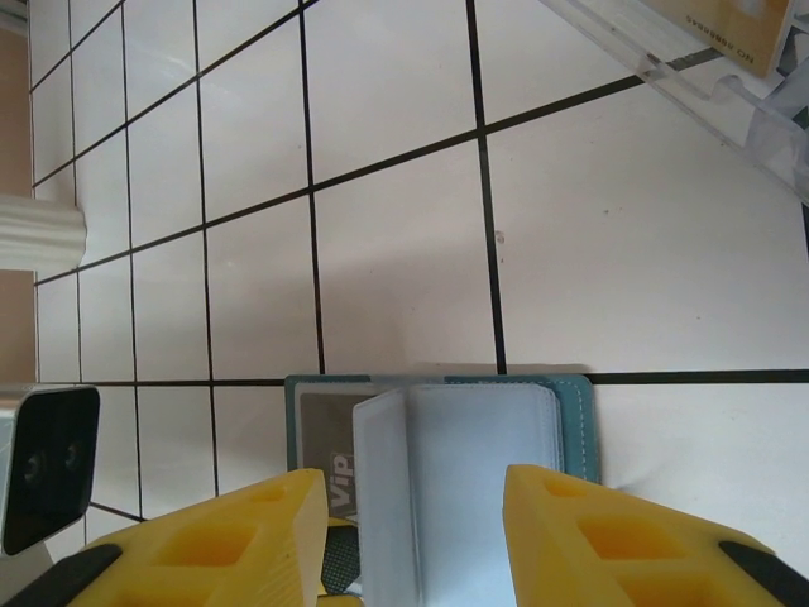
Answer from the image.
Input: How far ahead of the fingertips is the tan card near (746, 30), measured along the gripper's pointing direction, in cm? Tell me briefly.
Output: Around 8.5 cm forward.
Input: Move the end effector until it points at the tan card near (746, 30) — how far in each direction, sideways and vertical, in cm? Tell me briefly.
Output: Move 9.0 cm to the right and 8.0 cm up.
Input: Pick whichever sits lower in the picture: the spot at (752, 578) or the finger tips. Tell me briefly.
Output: The spot at (752, 578) is lower in the picture.
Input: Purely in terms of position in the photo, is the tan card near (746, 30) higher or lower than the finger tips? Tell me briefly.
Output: The tan card near (746, 30) is higher in the photo.
